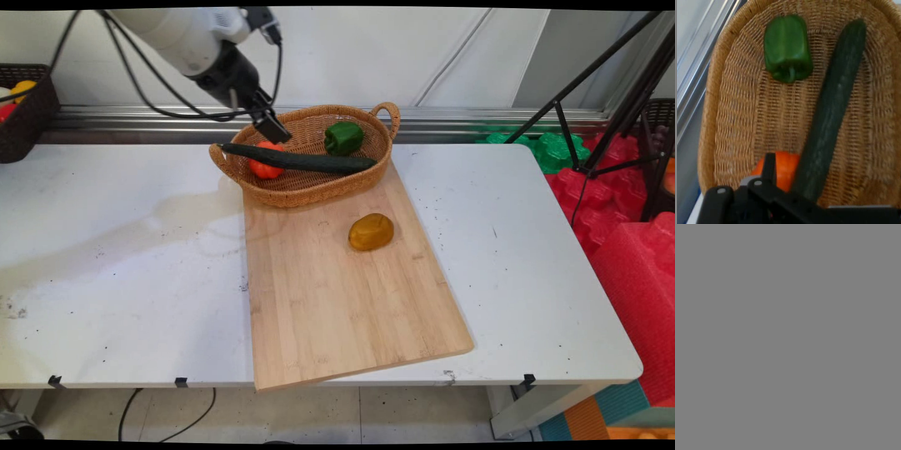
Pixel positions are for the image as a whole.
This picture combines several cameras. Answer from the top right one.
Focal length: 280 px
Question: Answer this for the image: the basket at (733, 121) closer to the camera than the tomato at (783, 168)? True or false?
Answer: false

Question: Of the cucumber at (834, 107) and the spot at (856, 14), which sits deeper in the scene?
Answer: the spot at (856, 14)

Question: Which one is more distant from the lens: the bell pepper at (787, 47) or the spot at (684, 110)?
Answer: the spot at (684, 110)

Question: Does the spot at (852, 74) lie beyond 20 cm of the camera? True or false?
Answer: true

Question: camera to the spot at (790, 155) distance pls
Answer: 35.6 cm

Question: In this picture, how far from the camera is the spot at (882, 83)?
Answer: 38.4 cm

